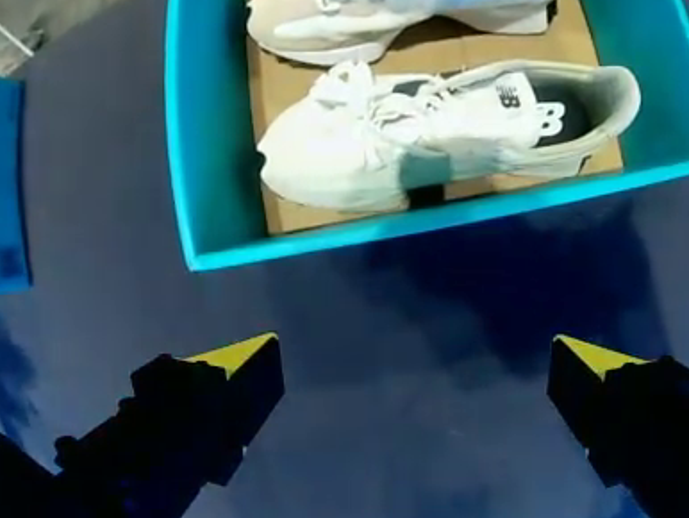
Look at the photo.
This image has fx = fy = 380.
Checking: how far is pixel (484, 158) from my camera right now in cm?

22.2 cm.

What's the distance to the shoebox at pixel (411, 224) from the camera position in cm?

Approximately 19.3 cm.

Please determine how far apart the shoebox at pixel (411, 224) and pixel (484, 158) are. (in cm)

I'd say 7.7 cm.

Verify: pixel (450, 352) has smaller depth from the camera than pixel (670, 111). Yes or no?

No.

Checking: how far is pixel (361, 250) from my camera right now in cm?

Its depth is about 33.9 cm.

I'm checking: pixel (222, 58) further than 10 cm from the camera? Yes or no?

Yes.

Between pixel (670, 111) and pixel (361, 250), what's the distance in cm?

29.9 cm or so.

